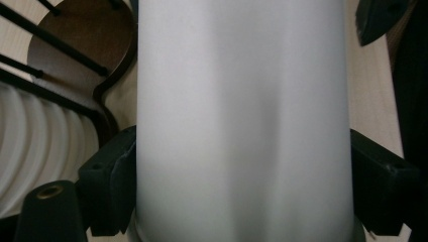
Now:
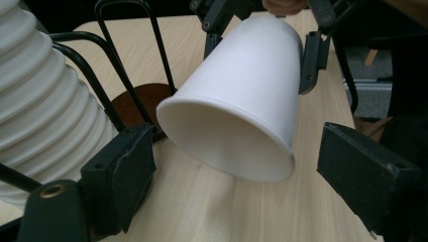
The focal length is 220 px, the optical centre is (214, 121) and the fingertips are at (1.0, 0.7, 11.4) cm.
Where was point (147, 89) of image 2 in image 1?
[77, 5]
